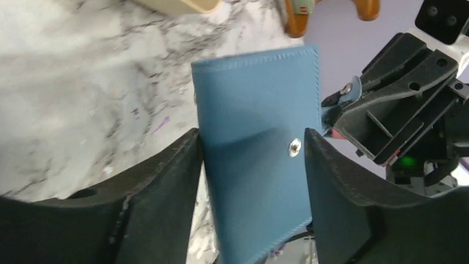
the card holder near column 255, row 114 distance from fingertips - 1 centimeter
